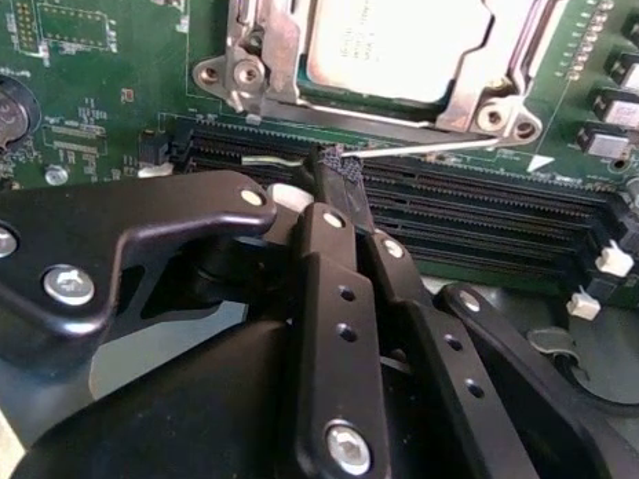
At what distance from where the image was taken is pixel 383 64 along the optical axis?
5.64 inches

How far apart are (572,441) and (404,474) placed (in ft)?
0.120

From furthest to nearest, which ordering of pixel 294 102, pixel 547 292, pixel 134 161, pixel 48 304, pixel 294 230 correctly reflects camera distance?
pixel 547 292 > pixel 134 161 > pixel 294 102 > pixel 294 230 > pixel 48 304

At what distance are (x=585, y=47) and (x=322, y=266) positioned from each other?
3.99 inches

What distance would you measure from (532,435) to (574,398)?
12 mm

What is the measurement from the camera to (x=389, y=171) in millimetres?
172

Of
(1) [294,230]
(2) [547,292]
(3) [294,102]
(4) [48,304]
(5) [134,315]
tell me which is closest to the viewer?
(4) [48,304]

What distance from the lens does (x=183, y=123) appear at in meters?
0.165

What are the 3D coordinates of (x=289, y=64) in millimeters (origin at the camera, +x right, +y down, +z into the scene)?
(-8, -48, 145)

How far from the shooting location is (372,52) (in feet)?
0.464

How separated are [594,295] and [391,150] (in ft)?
0.260

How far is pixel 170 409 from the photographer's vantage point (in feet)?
0.216

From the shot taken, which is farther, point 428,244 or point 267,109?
point 428,244

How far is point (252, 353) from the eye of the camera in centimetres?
8.1

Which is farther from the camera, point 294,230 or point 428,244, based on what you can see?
point 428,244

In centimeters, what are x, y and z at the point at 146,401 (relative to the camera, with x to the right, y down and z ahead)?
(-2.1, 2.0, 6.5)

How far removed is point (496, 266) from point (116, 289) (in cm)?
15.0

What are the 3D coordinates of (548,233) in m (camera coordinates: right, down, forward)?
(0.075, -0.002, 0.183)

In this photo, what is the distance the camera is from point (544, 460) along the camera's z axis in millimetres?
96

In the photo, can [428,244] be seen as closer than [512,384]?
No

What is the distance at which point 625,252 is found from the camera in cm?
16.9

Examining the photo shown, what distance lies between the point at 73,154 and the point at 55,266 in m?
0.121

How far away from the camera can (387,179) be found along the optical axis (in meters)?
0.175
